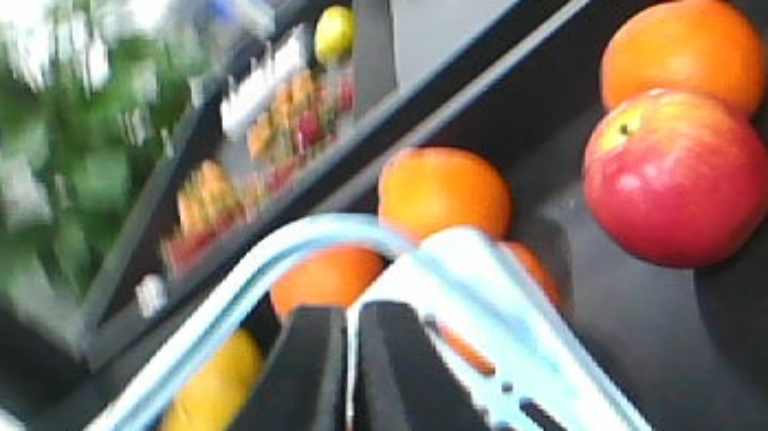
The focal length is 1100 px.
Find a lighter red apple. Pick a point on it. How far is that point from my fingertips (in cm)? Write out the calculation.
Where the fingertips would meet: at (344, 387), depth ≈ 12.0 cm
Lighter red apple: at (678, 168), depth ≈ 55.5 cm
Ahead = object depth - fingertip depth = 55.5 - 12.0 = 43.5 cm
Right of the fingertips ≈ 16.9 cm
Down from the fingertips ≈ -0.3 cm
Distance = √(ahead² + right² + down²) = √(43.5² + 16.9² + (-0.3)²) = 46.7 cm
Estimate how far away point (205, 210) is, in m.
1.443
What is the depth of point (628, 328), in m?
0.613
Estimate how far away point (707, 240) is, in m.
0.563
